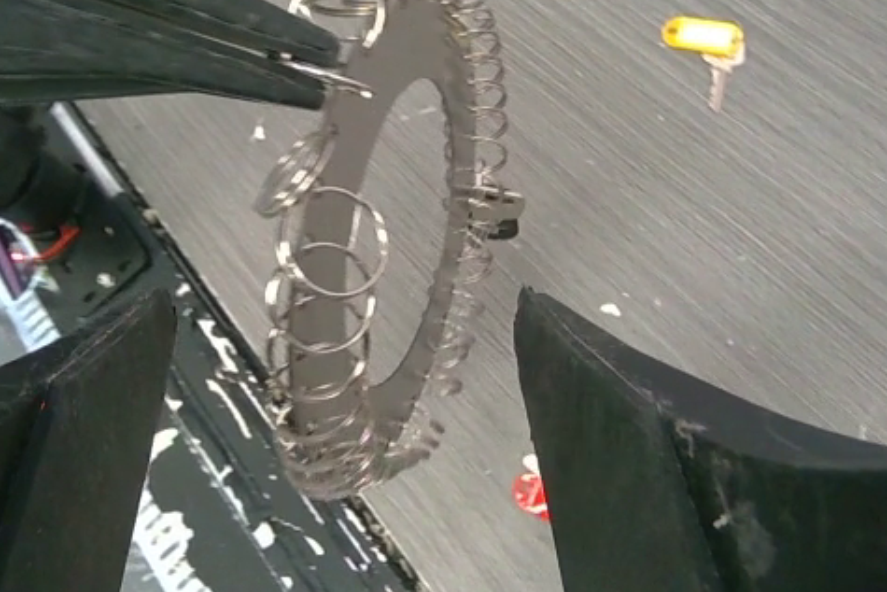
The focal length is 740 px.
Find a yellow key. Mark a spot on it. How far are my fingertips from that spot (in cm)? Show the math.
Where the fingertips would meet: pixel (341, 307), depth ≈ 14.9 cm
Yellow key: pixel (695, 34), depth ≈ 47.8 cm
Forward = object depth - fingertip depth = 47.8 - 14.9 = 32.9 cm
Right of the fingertips ≈ 22.7 cm
Down from the fingertips ≈ -13.9 cm
Total distance = sqrt(forward^2 + right^2 + down^2) = sqrt(32.9^2 + 22.7^2 + (-13.9)^2) = 42.3 cm
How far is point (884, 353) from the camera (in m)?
0.398
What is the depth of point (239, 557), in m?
0.456
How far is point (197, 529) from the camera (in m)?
0.469
